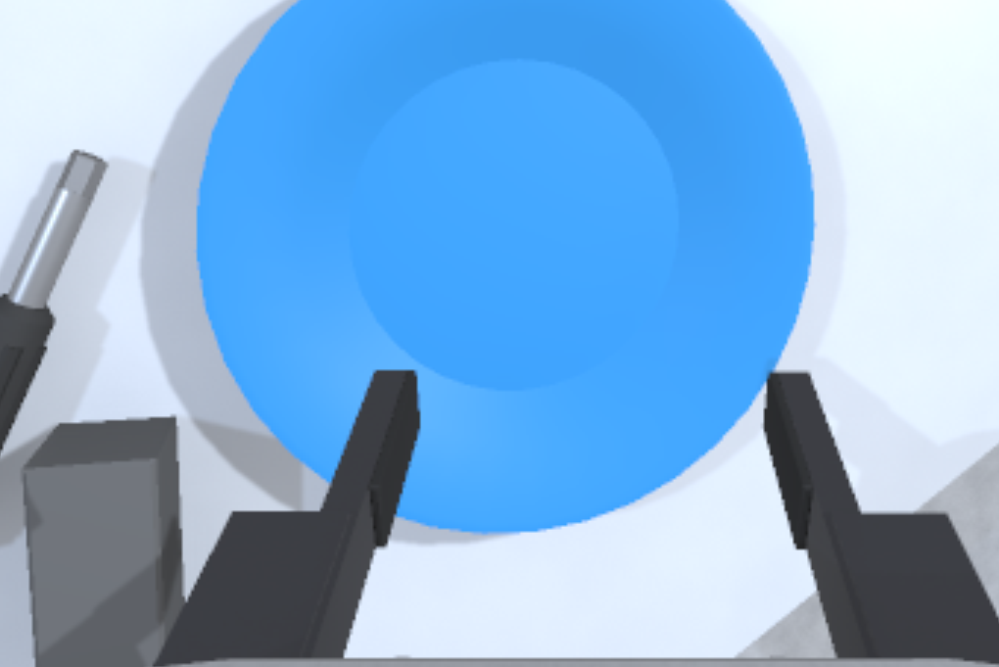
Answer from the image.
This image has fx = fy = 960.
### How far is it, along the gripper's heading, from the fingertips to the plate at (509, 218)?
approx. 13.3 centimetres

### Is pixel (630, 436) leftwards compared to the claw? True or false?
false

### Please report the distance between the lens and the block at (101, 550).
approx. 24.2 centimetres

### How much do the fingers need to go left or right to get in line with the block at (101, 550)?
left by 12.5 centimetres

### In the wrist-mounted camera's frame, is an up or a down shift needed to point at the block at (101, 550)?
down

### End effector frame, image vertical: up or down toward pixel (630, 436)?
down

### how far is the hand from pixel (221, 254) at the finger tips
approx. 14.0 centimetres

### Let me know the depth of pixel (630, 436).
approx. 30.2 centimetres

